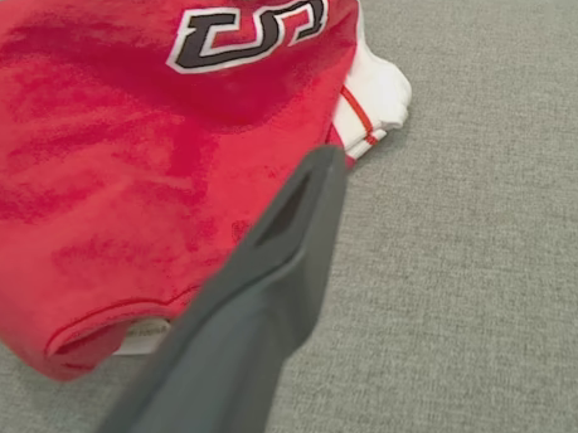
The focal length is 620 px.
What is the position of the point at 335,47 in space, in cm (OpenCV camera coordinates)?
(1.9, -7.4, 26.8)

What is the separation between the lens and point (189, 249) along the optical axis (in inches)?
7.85

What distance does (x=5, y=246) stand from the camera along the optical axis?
0.623 feet

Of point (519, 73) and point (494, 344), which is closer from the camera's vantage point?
point (494, 344)

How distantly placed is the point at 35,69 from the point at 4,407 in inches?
4.03

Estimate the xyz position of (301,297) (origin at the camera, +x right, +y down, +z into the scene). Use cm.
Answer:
(0.2, 1.1, 8.7)

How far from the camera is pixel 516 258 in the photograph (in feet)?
0.694

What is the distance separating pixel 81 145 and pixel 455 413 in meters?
0.142

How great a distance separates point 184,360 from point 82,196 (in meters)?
0.135

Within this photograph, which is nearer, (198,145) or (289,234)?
(289,234)

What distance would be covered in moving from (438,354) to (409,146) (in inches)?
3.89

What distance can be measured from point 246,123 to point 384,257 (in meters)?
0.077

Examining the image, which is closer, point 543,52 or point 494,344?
point 494,344

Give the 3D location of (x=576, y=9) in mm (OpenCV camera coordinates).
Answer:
(176, -129, 345)

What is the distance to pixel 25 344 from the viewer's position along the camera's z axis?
17.3 centimetres

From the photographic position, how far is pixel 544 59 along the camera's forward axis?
0.298 meters

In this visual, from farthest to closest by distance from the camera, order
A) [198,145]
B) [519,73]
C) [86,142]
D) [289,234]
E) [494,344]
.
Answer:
[519,73] > [198,145] > [86,142] > [494,344] > [289,234]

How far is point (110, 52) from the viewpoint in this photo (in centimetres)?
22.1

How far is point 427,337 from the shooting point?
7.79 inches

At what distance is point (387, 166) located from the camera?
253 mm

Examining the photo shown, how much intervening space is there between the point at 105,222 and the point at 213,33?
0.250 feet

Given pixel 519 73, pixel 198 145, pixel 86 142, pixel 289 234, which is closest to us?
pixel 289 234

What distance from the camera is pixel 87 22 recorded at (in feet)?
0.707
